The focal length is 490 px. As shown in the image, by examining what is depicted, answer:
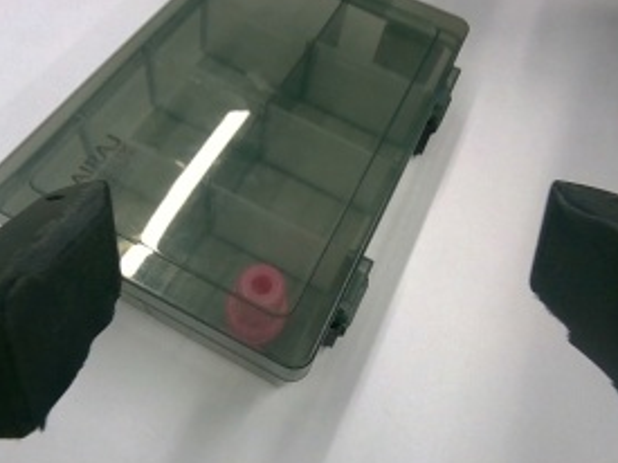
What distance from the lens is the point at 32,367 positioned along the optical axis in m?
0.068

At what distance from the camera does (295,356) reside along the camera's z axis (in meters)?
0.160

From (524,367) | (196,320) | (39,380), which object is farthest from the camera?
(524,367)

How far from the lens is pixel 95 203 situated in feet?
0.283

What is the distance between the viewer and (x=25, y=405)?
0.219 feet

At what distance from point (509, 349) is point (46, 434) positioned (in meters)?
0.193

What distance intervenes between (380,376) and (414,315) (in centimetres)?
3.3

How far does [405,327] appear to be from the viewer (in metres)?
0.218

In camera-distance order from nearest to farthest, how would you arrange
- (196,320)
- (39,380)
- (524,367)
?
(39,380), (196,320), (524,367)

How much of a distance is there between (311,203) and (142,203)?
0.086 meters

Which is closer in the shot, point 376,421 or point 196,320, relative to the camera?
point 196,320

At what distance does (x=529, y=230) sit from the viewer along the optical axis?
255mm

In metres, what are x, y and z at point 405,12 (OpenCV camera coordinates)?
(0.049, -0.112, 0.248)

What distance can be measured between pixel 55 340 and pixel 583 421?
0.218 m

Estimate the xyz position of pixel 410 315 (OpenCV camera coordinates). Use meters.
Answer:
(0.045, 0.038, 0.221)

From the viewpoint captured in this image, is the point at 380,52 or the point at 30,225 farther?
the point at 380,52

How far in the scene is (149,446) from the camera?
17.9 centimetres

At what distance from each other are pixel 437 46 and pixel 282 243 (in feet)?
0.441

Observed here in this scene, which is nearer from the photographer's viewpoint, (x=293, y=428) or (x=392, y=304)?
(x=293, y=428)

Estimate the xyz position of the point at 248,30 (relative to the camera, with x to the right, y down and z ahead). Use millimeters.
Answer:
(-31, -101, 242)

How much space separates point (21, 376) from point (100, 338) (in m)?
0.138

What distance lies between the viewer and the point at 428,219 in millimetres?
247

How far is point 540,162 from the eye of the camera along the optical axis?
0.278m
